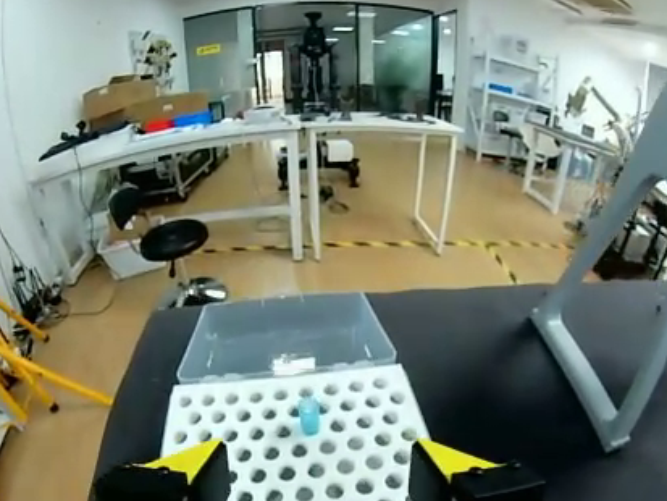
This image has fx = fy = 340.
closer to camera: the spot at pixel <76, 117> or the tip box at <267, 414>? It looks like the tip box at <267, 414> is nearer.
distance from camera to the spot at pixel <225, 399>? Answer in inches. It's roughly 6.1 in from the lens.
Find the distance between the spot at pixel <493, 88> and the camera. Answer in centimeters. Approximately 368.2 cm.
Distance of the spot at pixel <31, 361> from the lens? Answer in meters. About 1.146 m from the camera.
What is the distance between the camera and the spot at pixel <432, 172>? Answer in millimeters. About 3431 mm.
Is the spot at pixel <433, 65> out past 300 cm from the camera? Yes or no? Yes
